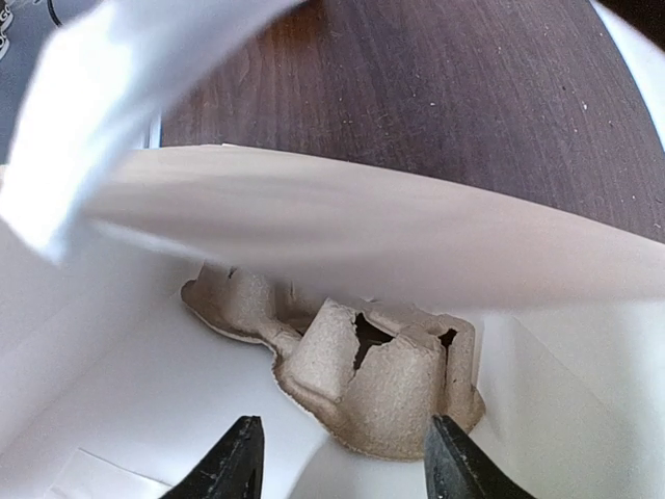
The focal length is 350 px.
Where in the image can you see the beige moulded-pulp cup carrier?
[374,386]

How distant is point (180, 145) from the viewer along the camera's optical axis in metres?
0.320

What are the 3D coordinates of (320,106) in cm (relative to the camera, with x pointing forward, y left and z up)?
(33.6, 1.7, 14.1)

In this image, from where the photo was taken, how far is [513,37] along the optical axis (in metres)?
0.380

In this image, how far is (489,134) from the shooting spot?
1.132 feet

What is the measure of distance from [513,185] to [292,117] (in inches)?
9.39

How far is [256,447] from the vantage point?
9.1cm

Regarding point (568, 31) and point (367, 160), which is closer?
point (367, 160)

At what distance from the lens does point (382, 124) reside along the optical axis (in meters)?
0.337

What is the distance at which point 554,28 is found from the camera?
1.296 ft

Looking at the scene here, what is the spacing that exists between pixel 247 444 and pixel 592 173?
455 millimetres

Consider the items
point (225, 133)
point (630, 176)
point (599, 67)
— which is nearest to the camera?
point (225, 133)

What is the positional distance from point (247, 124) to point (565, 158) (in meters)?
0.360

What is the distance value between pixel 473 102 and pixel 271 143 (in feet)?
0.738

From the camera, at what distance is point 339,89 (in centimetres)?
34.2

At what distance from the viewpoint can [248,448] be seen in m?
0.082

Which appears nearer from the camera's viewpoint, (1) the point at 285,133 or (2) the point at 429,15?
(1) the point at 285,133

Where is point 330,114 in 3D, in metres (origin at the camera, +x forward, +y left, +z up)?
(0.335, 0.007, 0.132)
